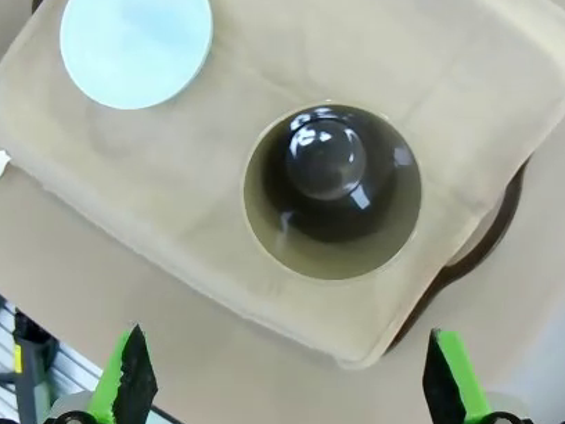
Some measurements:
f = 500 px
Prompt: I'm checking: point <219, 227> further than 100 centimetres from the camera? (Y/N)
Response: N

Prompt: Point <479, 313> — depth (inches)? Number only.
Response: 15.9

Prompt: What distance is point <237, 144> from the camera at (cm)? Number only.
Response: 37.8

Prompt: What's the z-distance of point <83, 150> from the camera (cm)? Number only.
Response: 38.3

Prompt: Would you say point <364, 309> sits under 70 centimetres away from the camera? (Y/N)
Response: Y

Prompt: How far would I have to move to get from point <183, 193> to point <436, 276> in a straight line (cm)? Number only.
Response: 20.9

